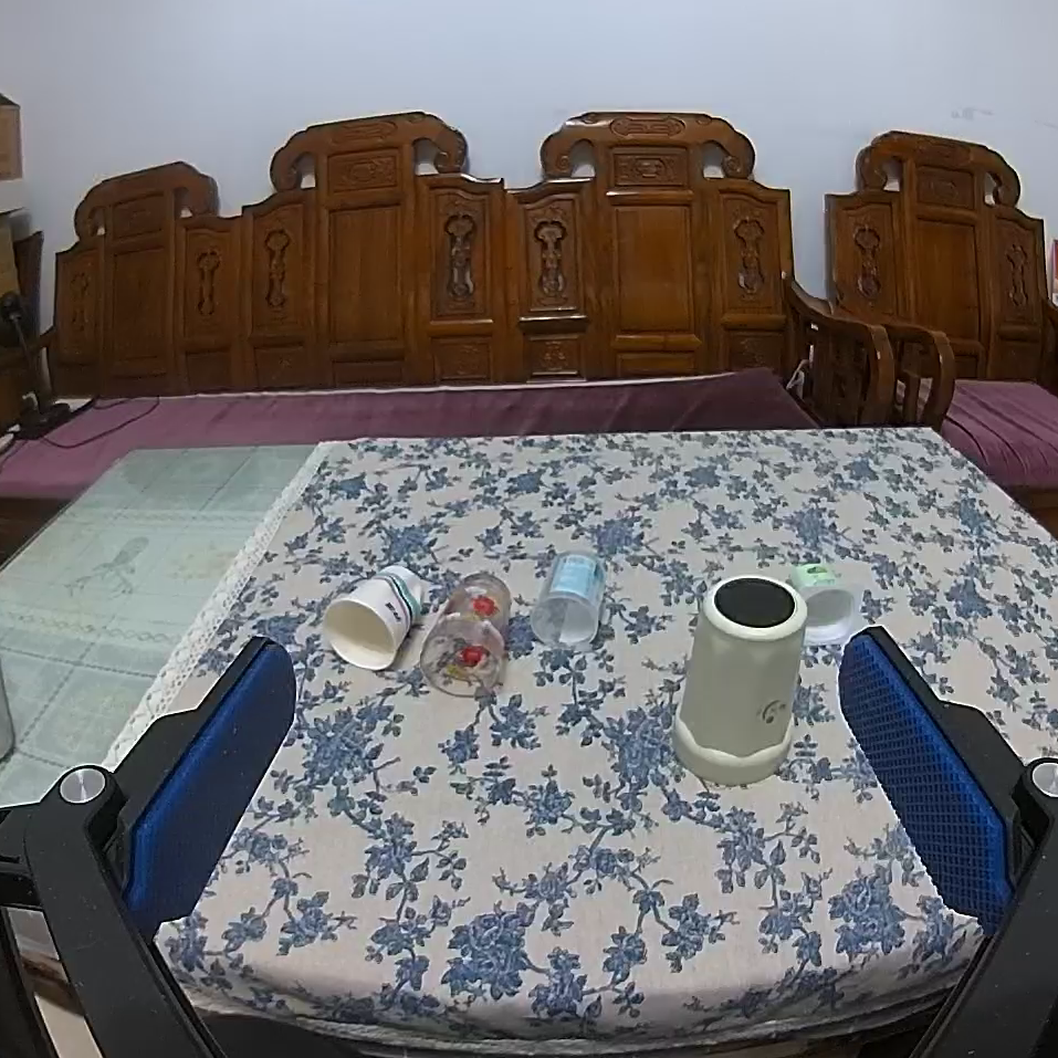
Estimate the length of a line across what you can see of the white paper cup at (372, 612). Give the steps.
Actual size ≈ 6.3 cm
Opposite edges: (343, 596), (408, 632)
Size in the image = sqrt((408 - 343)^2 + (632 - 596)^2) = 74 px
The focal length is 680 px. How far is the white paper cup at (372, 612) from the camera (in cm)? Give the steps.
Depth = focal length * actual size / size in the image = 680 * 6.3 / 74 = 57.9 cm
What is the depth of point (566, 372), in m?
1.654
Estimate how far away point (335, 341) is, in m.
1.661
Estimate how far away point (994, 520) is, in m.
0.749
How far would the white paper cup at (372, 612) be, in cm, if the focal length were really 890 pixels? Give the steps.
Depth = focal length * actual size / size in the image = 890 * 6.3 / 74 = 75.8 cm
